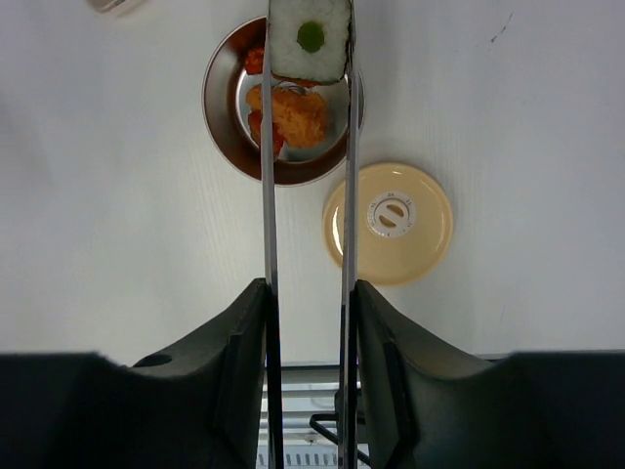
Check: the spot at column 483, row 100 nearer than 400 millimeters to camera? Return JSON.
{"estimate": true}
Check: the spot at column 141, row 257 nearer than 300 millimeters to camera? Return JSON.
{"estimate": false}
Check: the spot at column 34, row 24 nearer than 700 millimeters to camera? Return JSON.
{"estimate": true}
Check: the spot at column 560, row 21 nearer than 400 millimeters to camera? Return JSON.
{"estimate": true}
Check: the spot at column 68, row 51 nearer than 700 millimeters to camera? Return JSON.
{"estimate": true}
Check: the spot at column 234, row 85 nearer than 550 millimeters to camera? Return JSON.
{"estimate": true}
